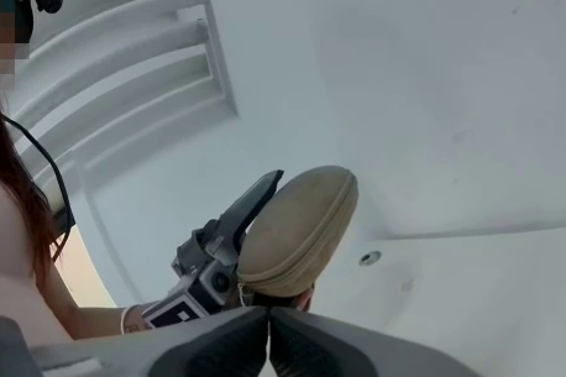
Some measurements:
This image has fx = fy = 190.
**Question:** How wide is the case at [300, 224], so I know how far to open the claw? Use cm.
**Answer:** About 6.4 cm

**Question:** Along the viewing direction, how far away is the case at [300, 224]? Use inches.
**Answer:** About 5.1 in

